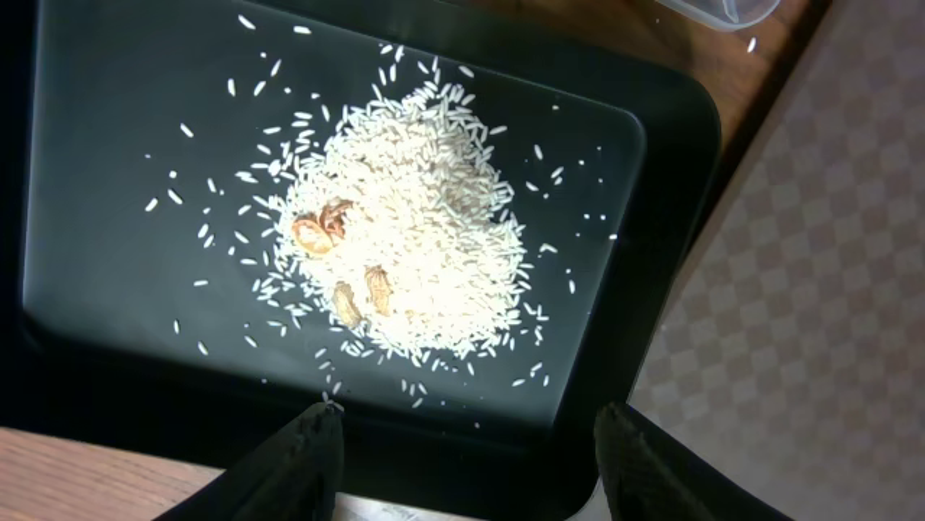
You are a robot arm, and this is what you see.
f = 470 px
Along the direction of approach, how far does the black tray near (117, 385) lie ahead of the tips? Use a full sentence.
Along the gripper's pointing direction, the black tray near (117, 385) lies ahead of the fingertips by 8.9 cm.
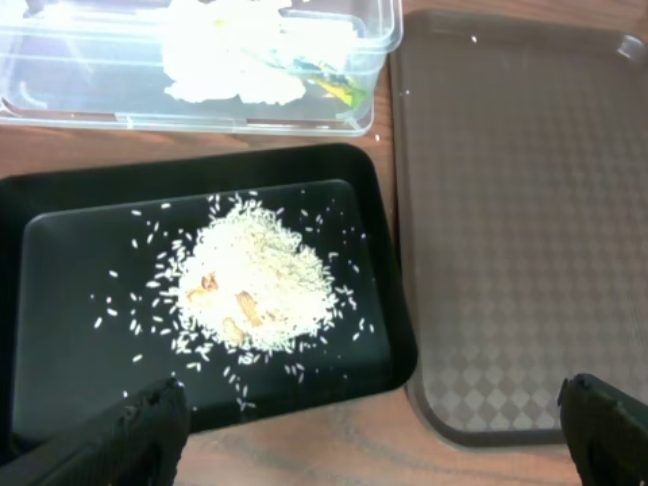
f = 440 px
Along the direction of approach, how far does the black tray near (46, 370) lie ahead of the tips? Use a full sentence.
Along the gripper's pointing direction, the black tray near (46, 370) lies ahead of the fingertips by 14.7 cm.
